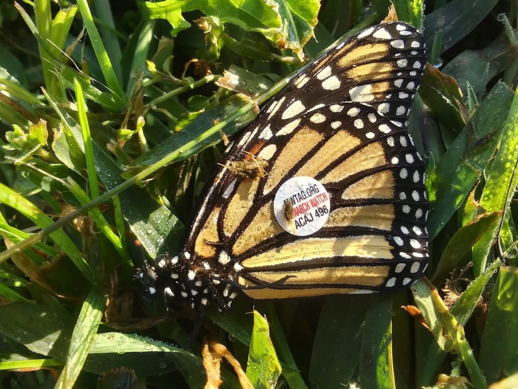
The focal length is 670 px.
| the monarch butterfly at (x=314, y=188) depth estimate | 101 mm |
| the monarch butterfly at (x=314, y=188) real-world length | 53 mm |
| the monarch butterfly at (x=314, y=188) / the white circular tag at (x=301, y=206) distance | 4 mm |
| the white circular tag at (x=301, y=206) distance from viewpoint | 100 mm |
